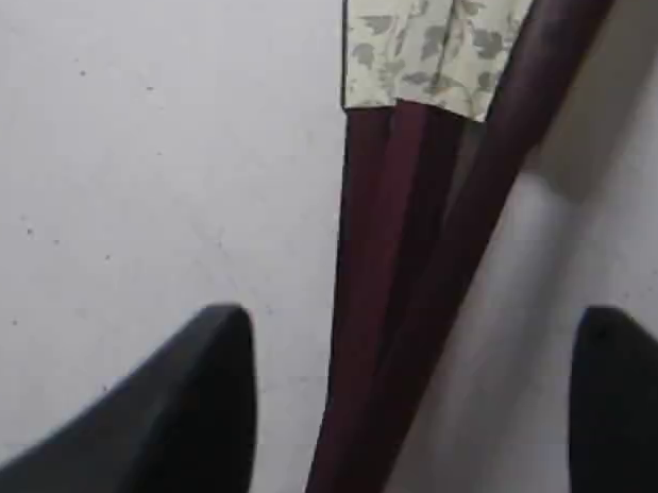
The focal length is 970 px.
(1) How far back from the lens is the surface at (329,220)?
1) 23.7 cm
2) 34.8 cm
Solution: 1)
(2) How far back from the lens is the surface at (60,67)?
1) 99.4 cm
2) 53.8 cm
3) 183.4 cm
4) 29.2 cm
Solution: 4)
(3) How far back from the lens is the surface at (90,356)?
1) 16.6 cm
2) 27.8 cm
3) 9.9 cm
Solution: 2)
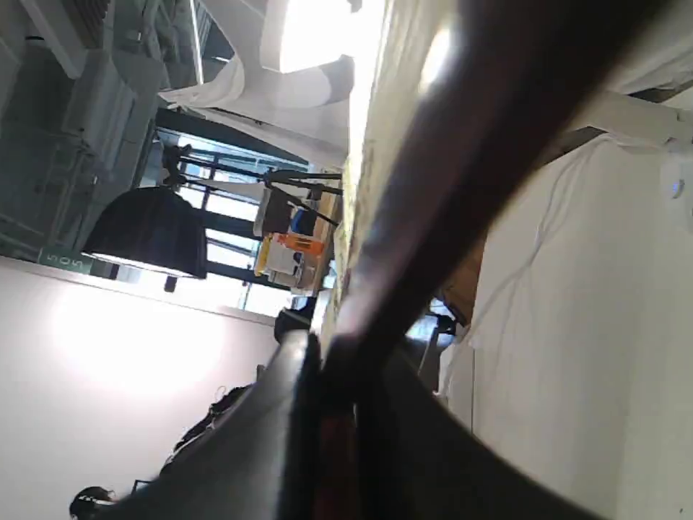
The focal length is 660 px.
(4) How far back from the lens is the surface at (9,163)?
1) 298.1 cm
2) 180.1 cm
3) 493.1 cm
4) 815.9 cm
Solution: 3)
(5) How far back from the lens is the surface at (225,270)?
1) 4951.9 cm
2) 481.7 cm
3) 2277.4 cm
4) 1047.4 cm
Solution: 2)
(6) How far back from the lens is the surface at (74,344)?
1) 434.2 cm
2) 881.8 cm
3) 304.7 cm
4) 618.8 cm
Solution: 1)
